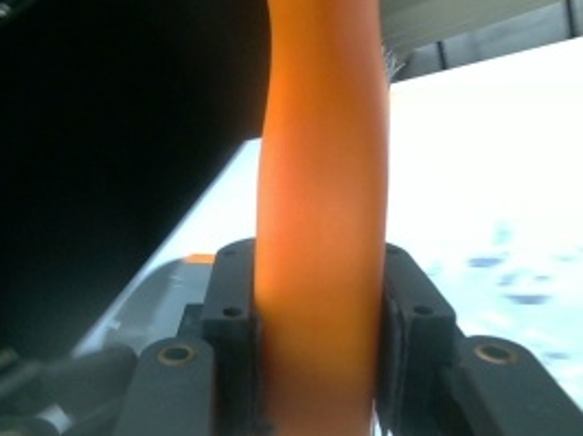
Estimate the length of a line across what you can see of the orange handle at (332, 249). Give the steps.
True size ≈ 2.2 cm
Opposite edges: (257, 247), (384, 251)
Size in pixels = √((384 − 257)² + (251 − 247)²) = 127 px
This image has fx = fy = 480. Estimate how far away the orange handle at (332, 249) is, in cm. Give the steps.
Distance from the camera = focal length × true size ÷ size in pixels = 480 × 2.2 ÷ 127 = 8.3 cm
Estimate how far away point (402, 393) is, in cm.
7.8
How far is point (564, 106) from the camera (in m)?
0.326
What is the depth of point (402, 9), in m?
1.459
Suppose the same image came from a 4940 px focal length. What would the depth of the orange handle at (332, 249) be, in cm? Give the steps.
Distance from the camera = focal length × true size ÷ size in pixels = 4940 × 2.2 ÷ 127 = 85.6 cm
